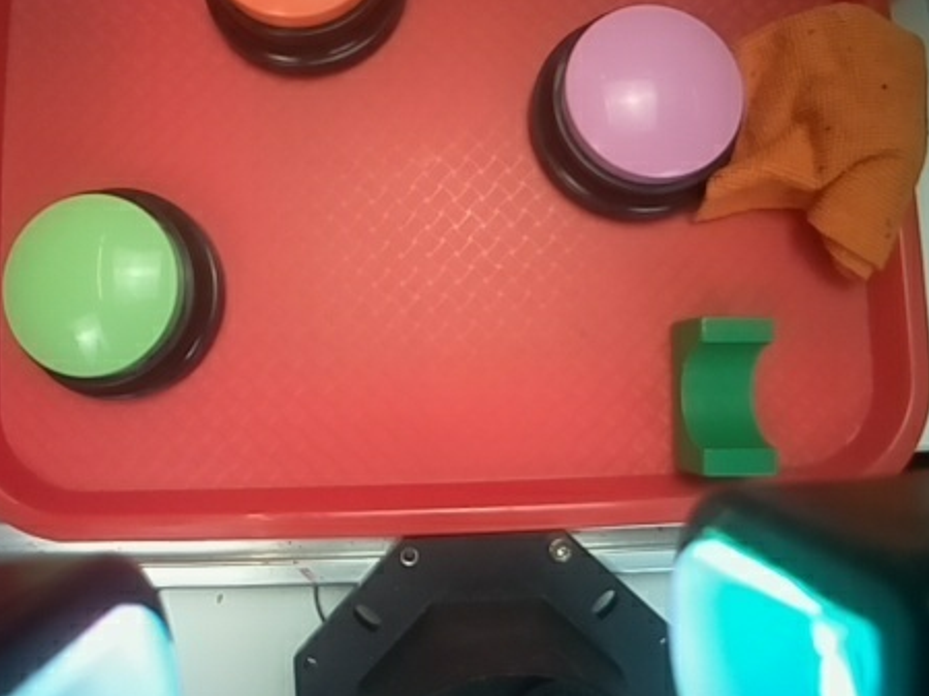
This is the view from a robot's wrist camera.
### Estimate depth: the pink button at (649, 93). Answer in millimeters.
Depth: 255 mm.

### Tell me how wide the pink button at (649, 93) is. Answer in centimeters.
About 7.1 cm.

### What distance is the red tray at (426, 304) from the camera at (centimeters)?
That's 28.6 cm.

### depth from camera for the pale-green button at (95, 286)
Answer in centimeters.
It's roughly 25.2 cm from the lens.

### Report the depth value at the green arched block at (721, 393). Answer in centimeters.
That's 27.1 cm.

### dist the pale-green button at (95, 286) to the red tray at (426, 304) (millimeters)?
About 128 mm, straight-line.

